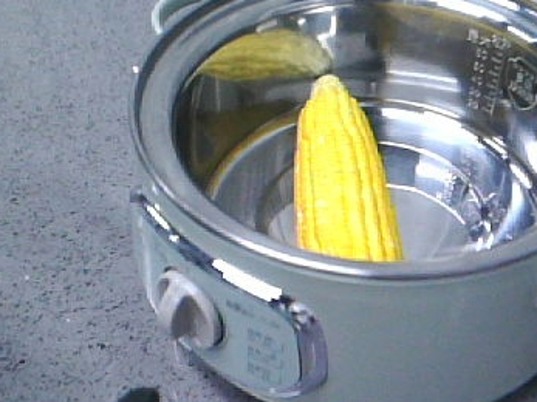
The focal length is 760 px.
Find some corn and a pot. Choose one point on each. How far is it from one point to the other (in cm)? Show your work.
Corn: at (344, 207), depth ≈ 37.3 cm
Pot: at (499, 112), depth ≈ 44.5 cm
Difference across the image ≈ 10.7 cm
Depth difference = 44.5 - 37.3 = 7.2 cm
Straight-line distance = sqrt(difference across the image^2 + depth difference^2) = sqrt(10.7^2 + 7.2^2) = 12.9 cm
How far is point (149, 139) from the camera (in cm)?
34.1
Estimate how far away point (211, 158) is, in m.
0.424
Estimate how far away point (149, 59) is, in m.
0.372
